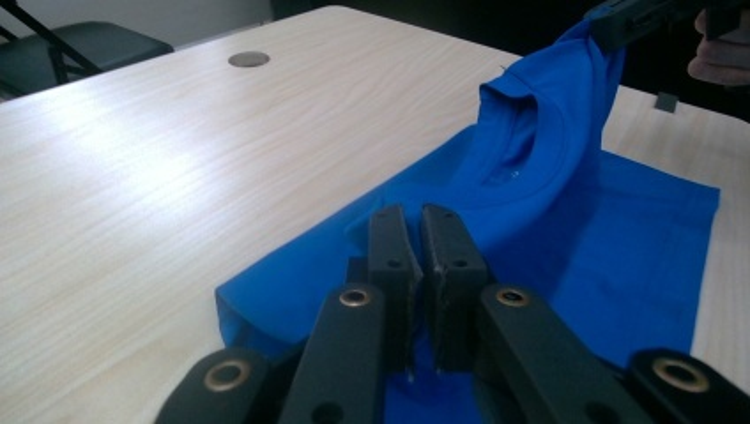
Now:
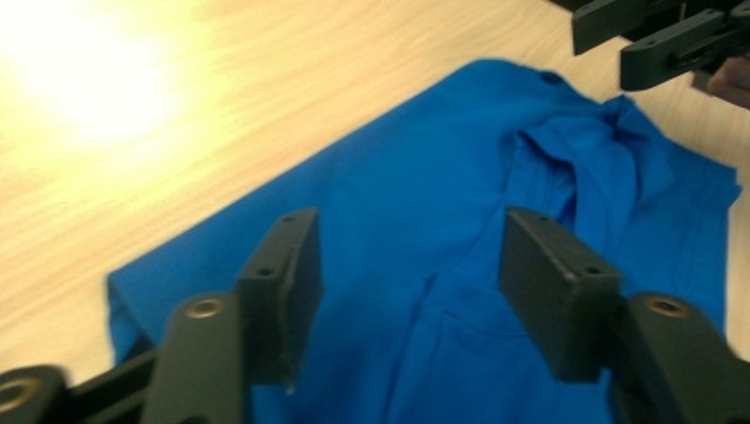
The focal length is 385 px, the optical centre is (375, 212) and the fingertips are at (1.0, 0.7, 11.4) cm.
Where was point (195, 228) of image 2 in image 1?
[277, 251]
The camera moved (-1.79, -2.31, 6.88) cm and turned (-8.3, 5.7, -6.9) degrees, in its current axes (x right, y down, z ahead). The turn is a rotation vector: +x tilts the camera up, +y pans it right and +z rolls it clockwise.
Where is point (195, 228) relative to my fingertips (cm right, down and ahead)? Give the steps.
In image 1: (277, 251)
Lens distortion: small
With the camera's turn undone = (277, 251) rotated by (8.3, -5.7, 6.9) degrees = (235, 181)
Shift in y = 181 - 228 = -47 px
Pixels from centre = 181 - 212 = -31 px
Depth = (focal length · move down - pixels from centre · move ahead) / shift = (385 · (-2.31) - (-31) · 6.88) / (-47) = (-889.35 - (-213.28)) / (-47) = -676.07 / (-47) = 14.4 cm
Right of the camera = (x - centre x) · depth / focal length = (195 - 375) · 14.4 / 385 = -6.7 cm
Down from the camera = (y - centre y) · depth / focal length = (228 - 212) · 14.4 / 385 = 0.6 cm
Offset = (right, down, depth) - fingertips = (-6.7, 0.6, 14.4) - (1.0, 0.7, 11.4) = (-7.7, -0.1, 3.0) cm
Would the fingertips close on that exact spot? no
